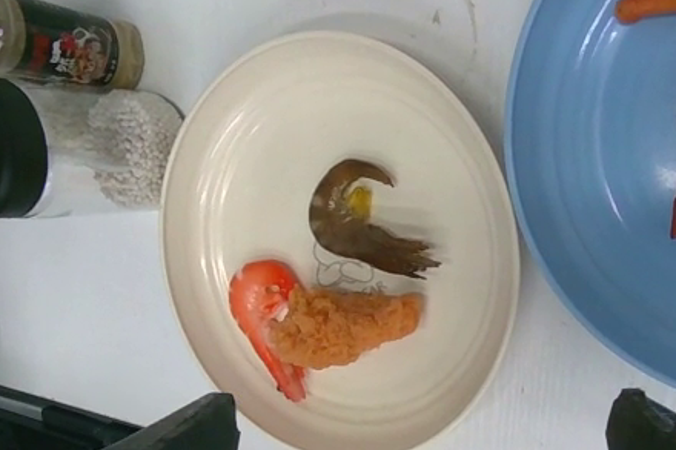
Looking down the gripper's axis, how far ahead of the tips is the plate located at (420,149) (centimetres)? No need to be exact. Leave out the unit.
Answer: 17
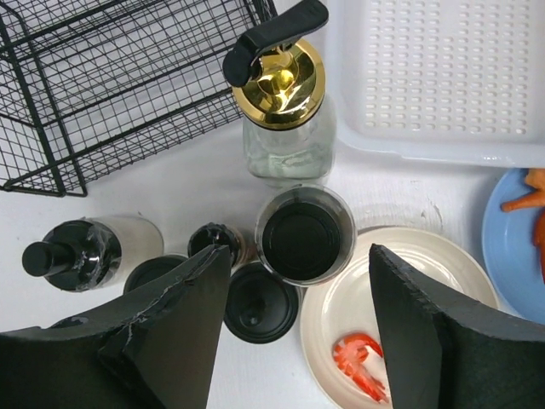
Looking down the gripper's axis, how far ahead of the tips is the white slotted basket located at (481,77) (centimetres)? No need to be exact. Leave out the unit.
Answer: 28
